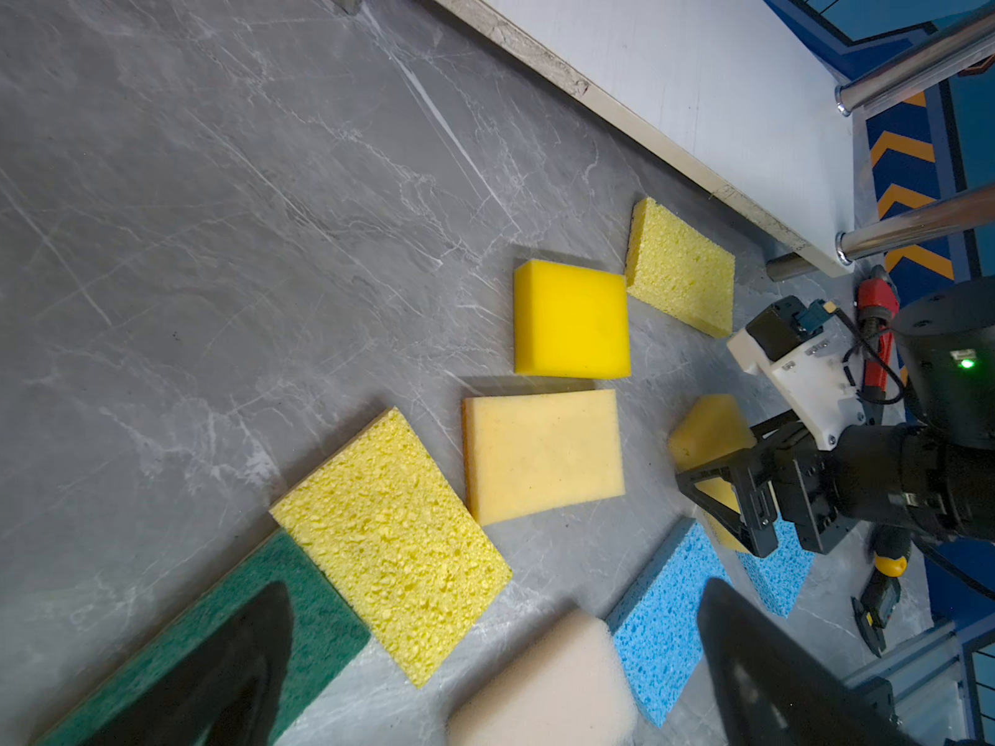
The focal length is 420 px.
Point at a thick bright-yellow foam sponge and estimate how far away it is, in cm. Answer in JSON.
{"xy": [372, 514], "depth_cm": 21.7}
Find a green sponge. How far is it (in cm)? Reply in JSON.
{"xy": [331, 635], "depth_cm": 19.9}
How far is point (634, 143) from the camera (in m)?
0.37
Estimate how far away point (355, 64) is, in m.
0.26
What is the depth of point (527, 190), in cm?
30.9
